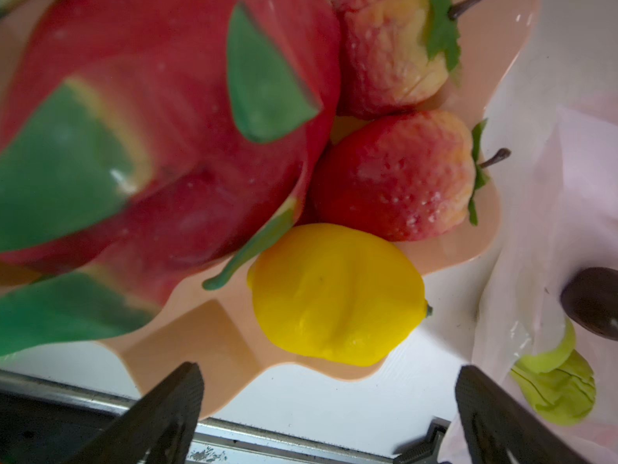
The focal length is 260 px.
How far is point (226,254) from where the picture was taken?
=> Approximately 9.3 centimetres.
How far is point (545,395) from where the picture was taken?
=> Approximately 23.0 centimetres.
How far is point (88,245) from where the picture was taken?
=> Approximately 7.3 centimetres.
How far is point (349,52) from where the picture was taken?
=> Approximately 10.1 centimetres.
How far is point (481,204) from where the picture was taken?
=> Approximately 12.9 centimetres.
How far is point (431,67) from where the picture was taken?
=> Approximately 9.7 centimetres.
